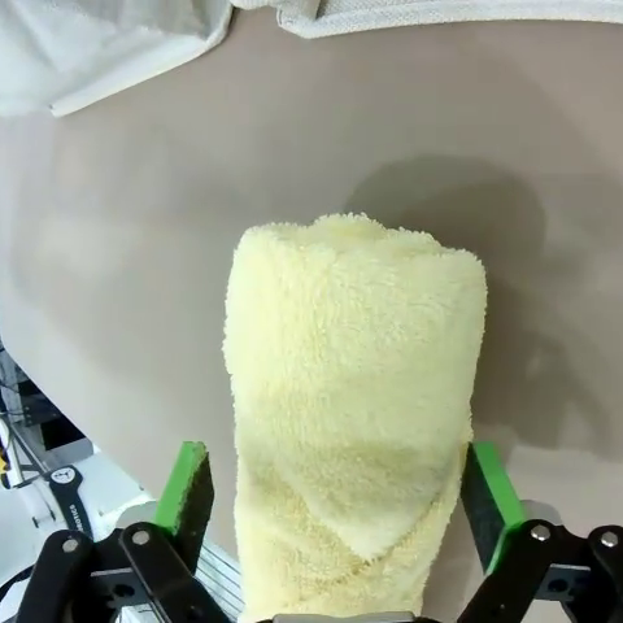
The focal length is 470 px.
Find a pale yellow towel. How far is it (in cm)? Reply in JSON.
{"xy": [353, 390], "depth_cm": 11.8}
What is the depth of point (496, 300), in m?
0.155
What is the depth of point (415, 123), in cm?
15.9
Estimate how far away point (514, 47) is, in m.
0.132
